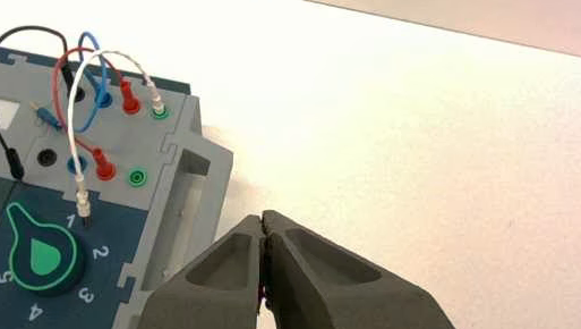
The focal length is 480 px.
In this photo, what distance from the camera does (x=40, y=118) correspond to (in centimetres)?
34.1

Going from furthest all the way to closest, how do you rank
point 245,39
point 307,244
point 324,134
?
point 245,39, point 324,134, point 307,244

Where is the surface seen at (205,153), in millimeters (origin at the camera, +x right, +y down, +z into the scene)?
(-63, -8, 346)

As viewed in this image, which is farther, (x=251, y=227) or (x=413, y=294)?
(x=251, y=227)

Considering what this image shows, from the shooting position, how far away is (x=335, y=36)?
0.52m

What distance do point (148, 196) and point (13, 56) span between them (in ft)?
0.56

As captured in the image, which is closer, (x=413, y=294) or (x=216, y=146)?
(x=413, y=294)

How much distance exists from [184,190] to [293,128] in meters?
0.14

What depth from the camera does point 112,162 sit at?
33.4 cm

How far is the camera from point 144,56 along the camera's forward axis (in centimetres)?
48.2

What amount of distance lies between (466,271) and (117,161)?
297 mm

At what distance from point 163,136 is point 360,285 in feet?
0.92

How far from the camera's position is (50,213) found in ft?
1.02

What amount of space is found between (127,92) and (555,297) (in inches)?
14.99

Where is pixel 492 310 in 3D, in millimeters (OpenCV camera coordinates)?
(160, 117, 412)

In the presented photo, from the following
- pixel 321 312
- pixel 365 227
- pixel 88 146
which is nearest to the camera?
pixel 321 312

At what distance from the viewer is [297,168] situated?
1.465 ft

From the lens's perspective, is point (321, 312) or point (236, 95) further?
point (236, 95)

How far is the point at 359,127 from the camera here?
0.47m

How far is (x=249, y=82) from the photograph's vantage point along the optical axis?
483 mm

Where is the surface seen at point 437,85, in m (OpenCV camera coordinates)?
(0.147, -0.080, 0.507)

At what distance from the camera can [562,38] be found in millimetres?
527

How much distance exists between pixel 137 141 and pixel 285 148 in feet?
0.51
